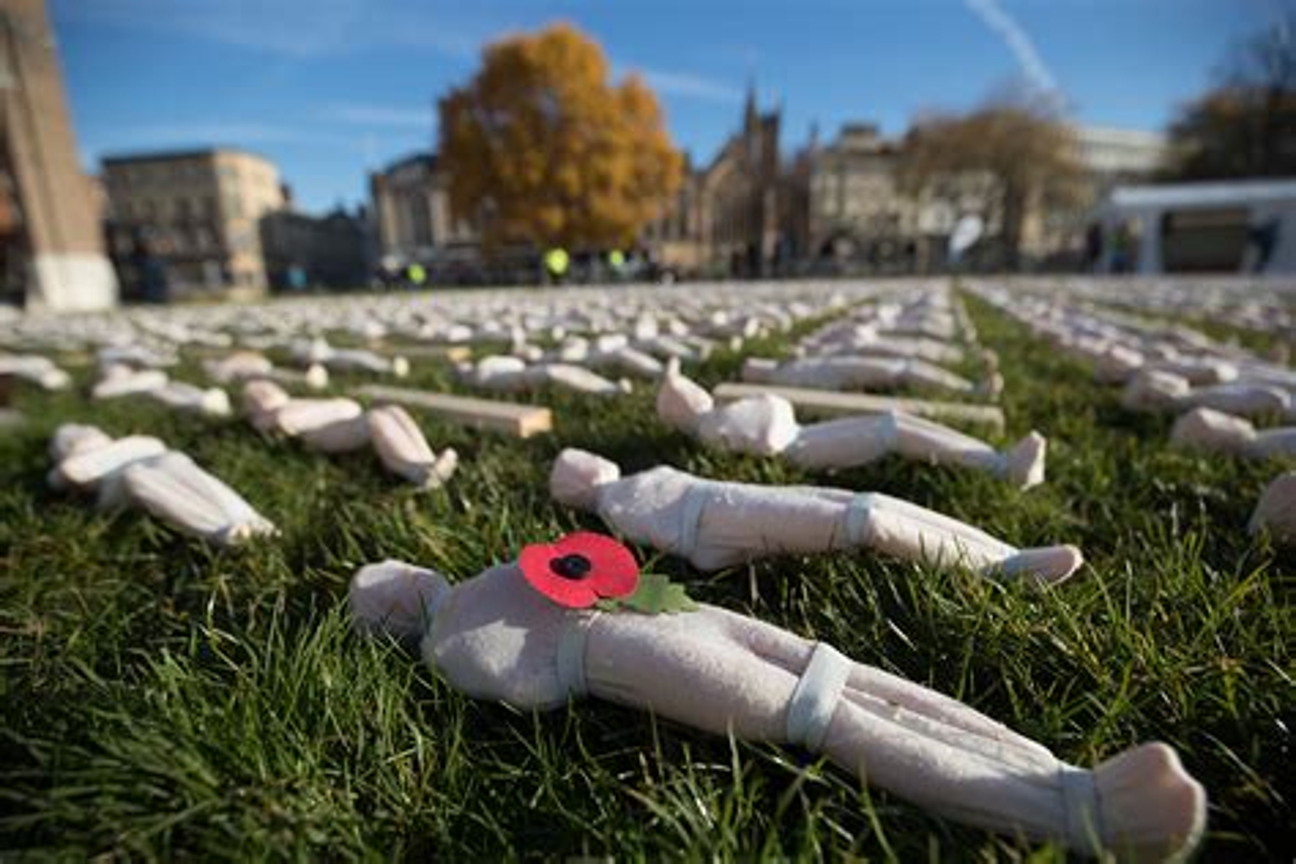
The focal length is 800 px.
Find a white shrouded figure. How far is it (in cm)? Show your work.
Position in the image: (786, 520)
Endpoints: (550, 488), (1081, 559)
Size in pixels = √((1081 − 550)² + (559 − 488)²) = 536 px
Real size ≈ 27.3 cm
Depth = focal length × real size ÷ size in pixels = 800 × 27.3 ÷ 536 = 40.7 cm
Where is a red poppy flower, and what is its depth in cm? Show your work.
Position in the image: (581, 570)
Endpoints: (518, 561), (638, 570)
Size in pixels = √((638 − 518)² + (570 − 561)²) = 120 px
Real size ≈ 4.9 cm
Depth = focal length × real size ÷ size in pixels = 800 × 4.9 ÷ 120 = 32.7 cm
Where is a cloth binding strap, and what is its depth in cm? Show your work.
Position in the image: (816, 695)
Endpoints: (802, 745), (835, 649)
Size in pixels = √((835 − 802)² + (745 − 649)²) = 102 px
Real size ≈ 3.6 cm
Depth = focal length × real size ÷ size in pixels = 800 × 3.6 ÷ 102 = 28.2 cm
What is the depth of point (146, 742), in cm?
28.0
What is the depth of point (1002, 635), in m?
0.350
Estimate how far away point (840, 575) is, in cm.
40.3
